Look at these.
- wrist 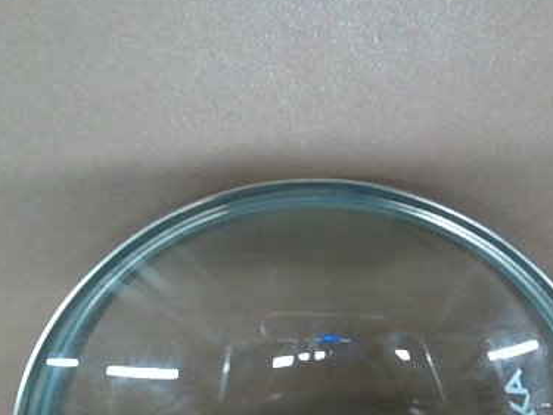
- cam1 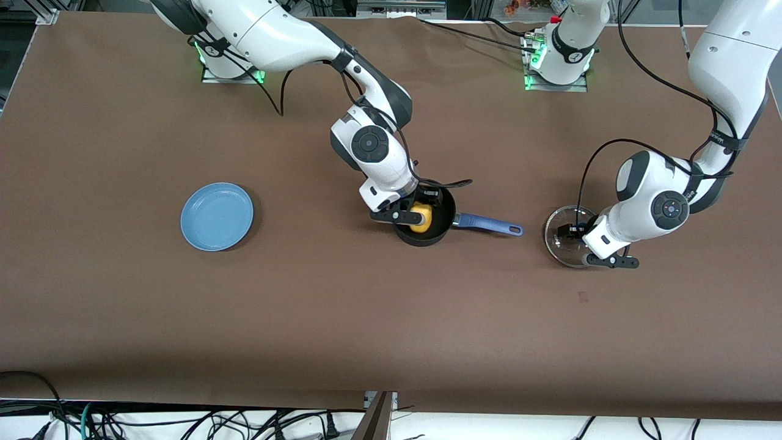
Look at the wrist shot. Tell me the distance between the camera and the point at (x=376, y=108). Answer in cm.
About 15.1 cm
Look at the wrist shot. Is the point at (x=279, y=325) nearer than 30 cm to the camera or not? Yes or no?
Yes
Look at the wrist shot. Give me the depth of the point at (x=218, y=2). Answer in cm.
About 15.0 cm
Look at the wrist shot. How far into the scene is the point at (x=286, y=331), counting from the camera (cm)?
About 16.3 cm
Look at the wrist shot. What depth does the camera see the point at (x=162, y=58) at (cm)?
About 15.4 cm
